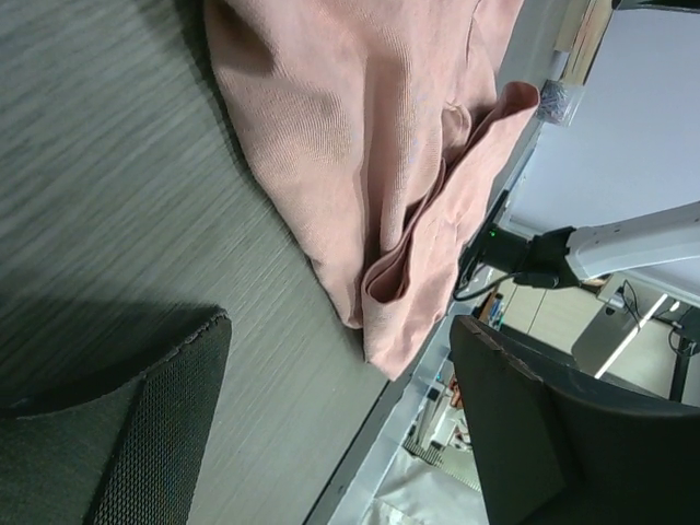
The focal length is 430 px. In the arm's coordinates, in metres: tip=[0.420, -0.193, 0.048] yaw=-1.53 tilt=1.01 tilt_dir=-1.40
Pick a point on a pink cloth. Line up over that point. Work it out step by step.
Pink cloth: at (377, 133)
Where the gripper would land: (263, 278)
Offset right in the image ≈ 0.057 m
Offset up in the image ≈ 0.039 m
Image right, in the arm's axes = (cos(yaw), sin(yaw)) = (cos(-1.53), sin(-1.53)) = (0.041, -0.999)
Image up, in the arm's axes = (-sin(yaw), cos(yaw)) = (0.999, 0.041)
Move = offset right · image right + offset up · image up = 0.057 · (0.041, -0.999) + 0.039 · (0.999, 0.041) = (0.041, -0.055) m
New position = tip + move = (0.420, -0.193) + (0.041, -0.055) = (0.461, -0.248) m
Length of the move = √(0.041² + (-0.055)²) = 0.069 m
Lined up before moving (within 0.02 m)? 0.069 ≥ 0.02, so no
